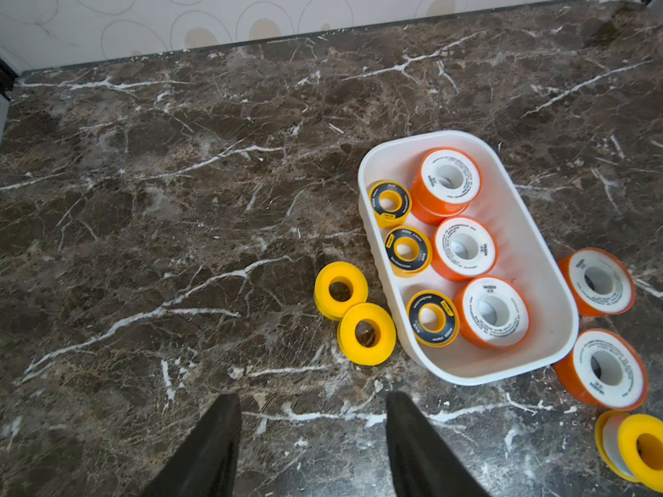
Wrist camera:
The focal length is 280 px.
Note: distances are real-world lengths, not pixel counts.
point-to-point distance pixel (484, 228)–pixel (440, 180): 7 cm.
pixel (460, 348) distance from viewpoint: 31 cm.
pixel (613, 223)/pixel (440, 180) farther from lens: Pixel (613, 223).
